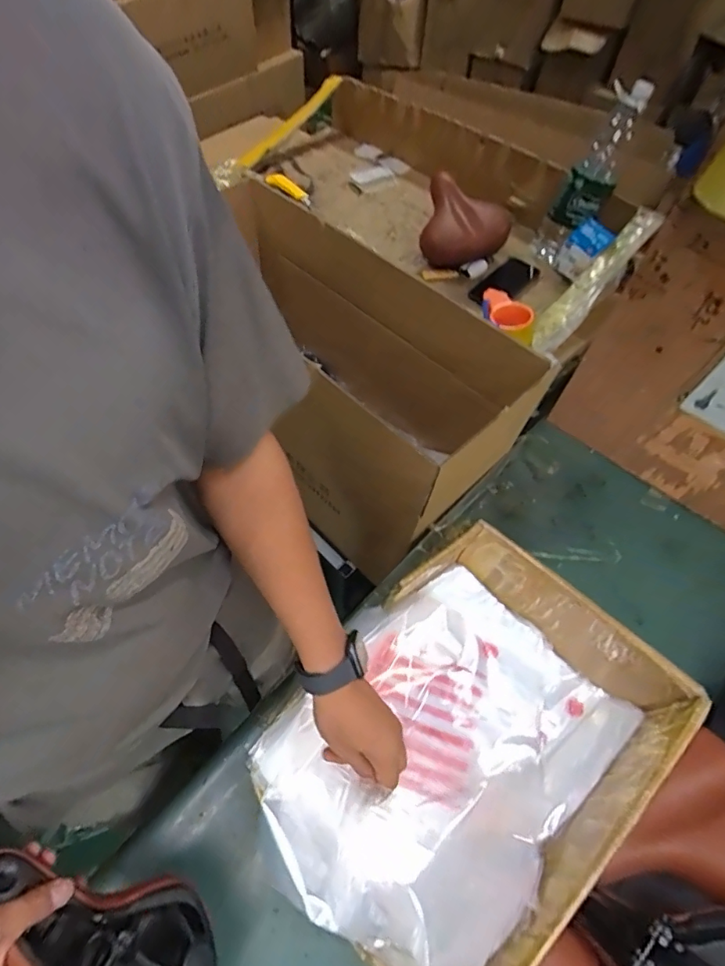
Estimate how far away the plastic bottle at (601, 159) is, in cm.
104.0
